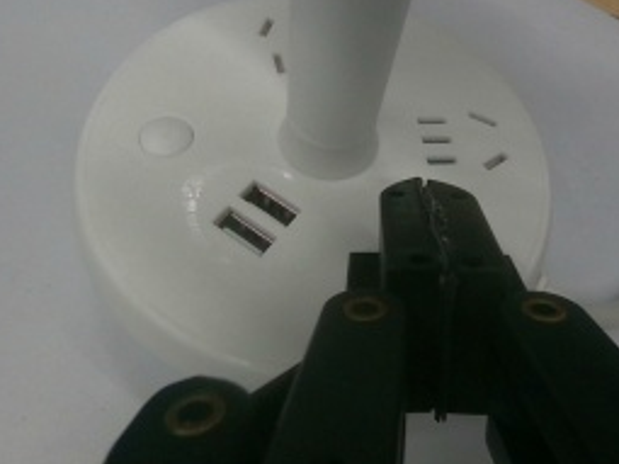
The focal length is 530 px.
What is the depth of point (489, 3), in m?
0.22
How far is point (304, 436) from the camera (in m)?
0.05
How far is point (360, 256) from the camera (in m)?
0.11
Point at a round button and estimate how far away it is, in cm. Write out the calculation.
Position in the image: (163, 132)
Opposite edges: (139, 137), (192, 137)
Span in pixels = 192 − 139 = 53 px
True span ≈ 1.2 cm
Depth = focal length × true span ÷ span in pixels = 530 × 1.2 ÷ 53 = 12.0 cm
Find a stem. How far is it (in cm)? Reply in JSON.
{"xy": [353, 32], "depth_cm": 8.2}
